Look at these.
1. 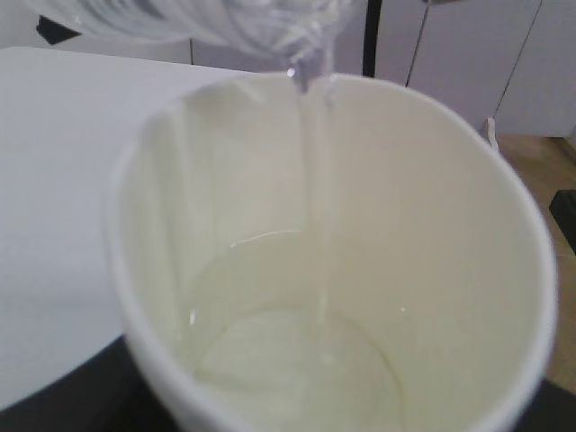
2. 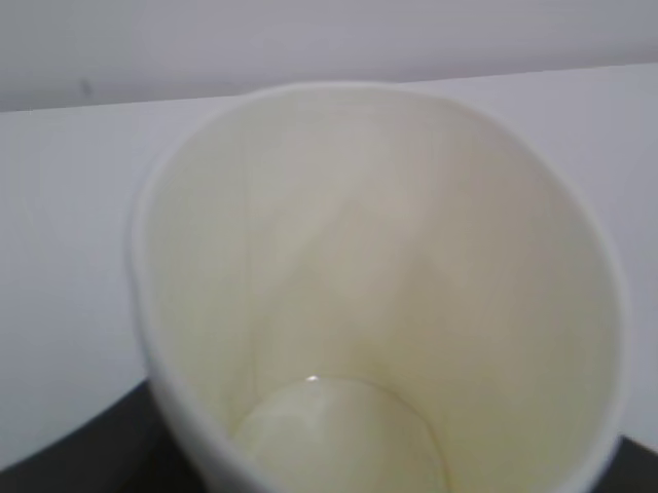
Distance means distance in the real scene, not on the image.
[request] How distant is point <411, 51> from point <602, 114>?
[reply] ~0.12 metres
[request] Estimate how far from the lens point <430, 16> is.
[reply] ~0.32 metres
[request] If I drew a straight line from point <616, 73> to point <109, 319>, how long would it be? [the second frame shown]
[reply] ~0.36 metres
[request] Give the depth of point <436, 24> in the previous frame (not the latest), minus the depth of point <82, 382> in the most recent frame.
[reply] 1.41 metres
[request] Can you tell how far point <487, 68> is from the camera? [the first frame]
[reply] ~1.72 metres
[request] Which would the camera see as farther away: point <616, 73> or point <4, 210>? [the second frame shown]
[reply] point <616, 73>
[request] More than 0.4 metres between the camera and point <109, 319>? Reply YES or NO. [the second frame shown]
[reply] NO
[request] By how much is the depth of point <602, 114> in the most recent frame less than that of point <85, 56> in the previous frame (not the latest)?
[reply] 0.35 metres
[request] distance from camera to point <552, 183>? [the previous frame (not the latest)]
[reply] ~1.83 metres
